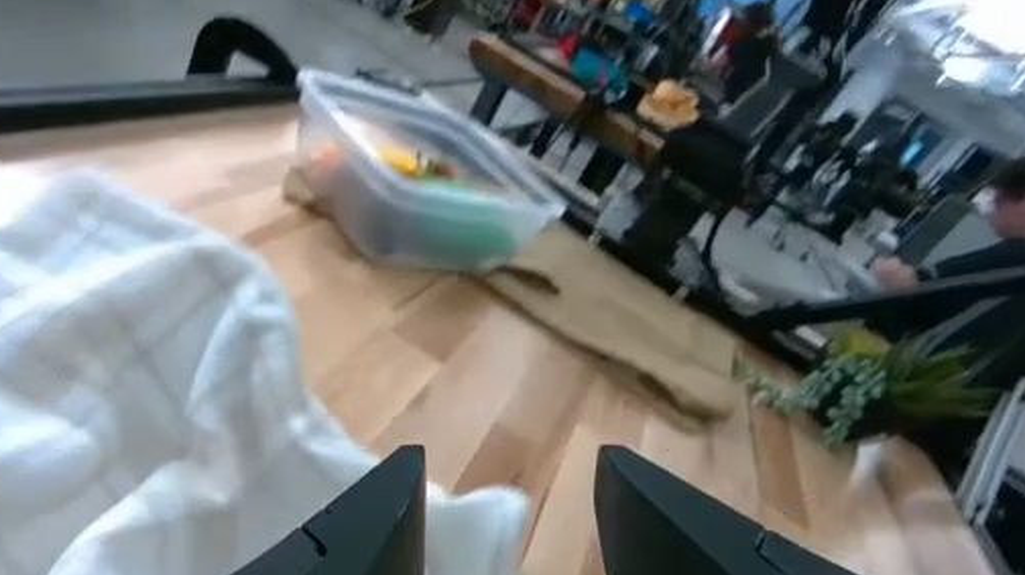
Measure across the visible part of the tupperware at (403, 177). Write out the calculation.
True size ≈ 19.5 cm
Edges: (298, 152), (558, 216)
Size in pixels = √((558 − 298)² + (216 − 152)²) = 268 px
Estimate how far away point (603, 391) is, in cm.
45.9
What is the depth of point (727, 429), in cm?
50.2
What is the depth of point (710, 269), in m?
0.712
